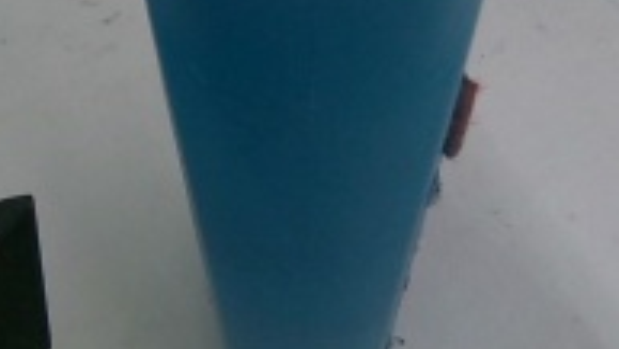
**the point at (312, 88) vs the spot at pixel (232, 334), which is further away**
The spot at pixel (232, 334)

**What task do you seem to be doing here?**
Unclear from this view

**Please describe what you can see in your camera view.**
A smooth blue shape fills the middle of the view, narrowing towards the bottom, in front of a pale grey-white surface with a few faint marks. A small reddish-brown object pokes out from behind its right edge, with some dark bits below it. Part of a dark object shows at the lower left.

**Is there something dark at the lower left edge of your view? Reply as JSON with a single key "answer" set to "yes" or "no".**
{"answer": "yes"}

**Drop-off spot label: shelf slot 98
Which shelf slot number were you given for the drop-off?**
The drop-off is shelf slot 98.

